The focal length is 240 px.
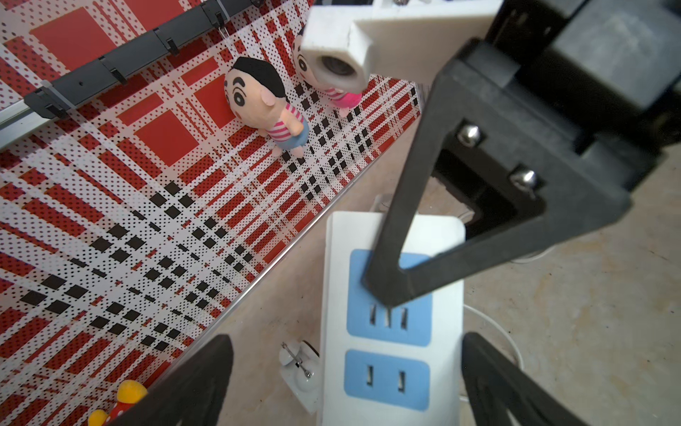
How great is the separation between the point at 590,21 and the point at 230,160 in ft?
1.83

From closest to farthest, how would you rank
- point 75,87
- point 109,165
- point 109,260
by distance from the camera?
point 75,87
point 109,165
point 109,260

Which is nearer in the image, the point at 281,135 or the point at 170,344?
the point at 281,135

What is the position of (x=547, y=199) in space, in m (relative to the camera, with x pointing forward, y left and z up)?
(0.071, -0.060, 0.003)

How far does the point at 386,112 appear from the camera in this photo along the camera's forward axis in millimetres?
768

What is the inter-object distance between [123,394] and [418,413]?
2.011 feet

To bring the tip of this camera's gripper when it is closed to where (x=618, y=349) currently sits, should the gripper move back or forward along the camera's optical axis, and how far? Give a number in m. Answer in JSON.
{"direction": "forward", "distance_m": 0.189}

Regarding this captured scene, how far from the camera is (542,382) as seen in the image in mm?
292

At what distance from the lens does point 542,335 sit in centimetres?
32.1

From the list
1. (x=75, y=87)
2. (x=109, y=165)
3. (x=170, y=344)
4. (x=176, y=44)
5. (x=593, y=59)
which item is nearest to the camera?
(x=593, y=59)

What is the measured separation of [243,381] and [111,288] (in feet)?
0.98

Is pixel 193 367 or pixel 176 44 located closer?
pixel 193 367

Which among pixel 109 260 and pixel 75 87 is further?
pixel 109 260

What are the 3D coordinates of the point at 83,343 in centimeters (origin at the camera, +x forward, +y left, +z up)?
(44.6, 48.7, -23.1)

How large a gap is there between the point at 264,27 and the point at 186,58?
16.0 cm

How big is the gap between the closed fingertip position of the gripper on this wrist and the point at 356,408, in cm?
2.5

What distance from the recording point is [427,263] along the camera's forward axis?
86 mm

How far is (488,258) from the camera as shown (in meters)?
0.08

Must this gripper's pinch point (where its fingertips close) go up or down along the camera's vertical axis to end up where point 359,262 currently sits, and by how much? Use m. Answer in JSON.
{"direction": "up", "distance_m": 0.030}

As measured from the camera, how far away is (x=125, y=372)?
0.51m

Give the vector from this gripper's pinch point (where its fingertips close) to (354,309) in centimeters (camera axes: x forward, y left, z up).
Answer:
(0.6, -0.4, 1.2)

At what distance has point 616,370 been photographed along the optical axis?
0.28m

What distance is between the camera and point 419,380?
93 millimetres

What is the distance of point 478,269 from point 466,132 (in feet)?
0.14

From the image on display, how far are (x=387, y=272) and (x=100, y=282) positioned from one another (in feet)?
1.92

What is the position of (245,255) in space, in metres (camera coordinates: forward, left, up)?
(0.620, 0.255, -0.108)

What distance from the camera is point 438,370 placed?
0.09m
